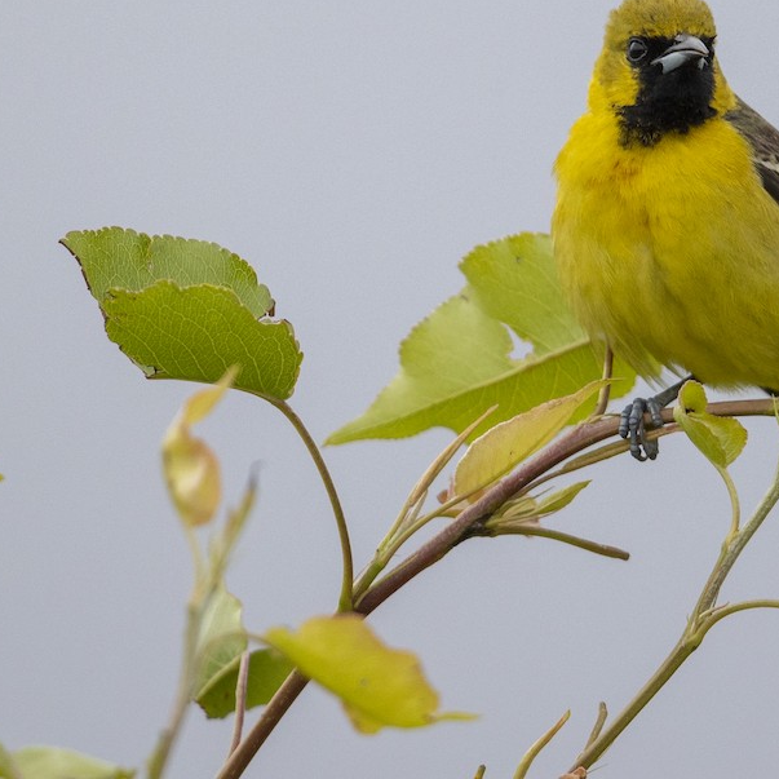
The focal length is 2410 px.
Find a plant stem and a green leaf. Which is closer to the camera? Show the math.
Plant stem: at (330, 496), depth ≈ 36.0 cm
Green leaf: at (483, 349), depth ≈ 44.7 cm
Depths: 36.0 < 44.7
Answer: plant stem
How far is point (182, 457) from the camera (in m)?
0.273
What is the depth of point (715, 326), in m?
0.596
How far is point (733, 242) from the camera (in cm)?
59.9
